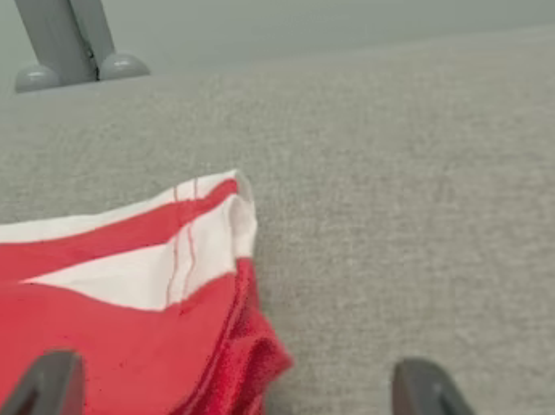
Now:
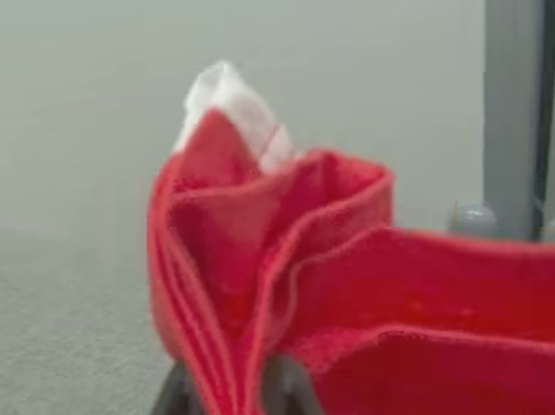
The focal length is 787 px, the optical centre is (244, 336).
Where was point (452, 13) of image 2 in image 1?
out of view
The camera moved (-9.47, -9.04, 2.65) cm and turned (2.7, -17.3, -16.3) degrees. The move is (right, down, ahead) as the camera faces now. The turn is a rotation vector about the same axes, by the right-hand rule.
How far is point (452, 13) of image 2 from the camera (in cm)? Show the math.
In image 1: out of view, so can't triangulate
Estimated depth: about 52.2 cm
